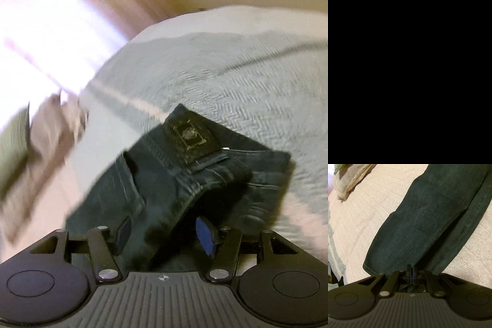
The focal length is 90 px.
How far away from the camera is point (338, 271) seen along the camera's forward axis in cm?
41.7

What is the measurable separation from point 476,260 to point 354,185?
72.4 centimetres

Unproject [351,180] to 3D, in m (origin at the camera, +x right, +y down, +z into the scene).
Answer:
(-0.388, -0.428, 0.415)

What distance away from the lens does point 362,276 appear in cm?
31.4

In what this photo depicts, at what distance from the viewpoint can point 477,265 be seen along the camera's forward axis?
0.488ft

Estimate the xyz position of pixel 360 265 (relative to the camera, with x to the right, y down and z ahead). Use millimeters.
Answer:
(-193, 75, 324)

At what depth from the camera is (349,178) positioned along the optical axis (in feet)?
1.305

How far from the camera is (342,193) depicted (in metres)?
0.432

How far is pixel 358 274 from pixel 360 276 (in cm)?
1.8

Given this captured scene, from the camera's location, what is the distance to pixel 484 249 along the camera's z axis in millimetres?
146

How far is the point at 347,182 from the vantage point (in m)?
0.406

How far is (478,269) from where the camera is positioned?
14.5cm

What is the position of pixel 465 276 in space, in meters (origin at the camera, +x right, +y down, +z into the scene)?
(0.111, 0.061, 0.157)

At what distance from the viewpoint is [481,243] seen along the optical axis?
0.150 meters
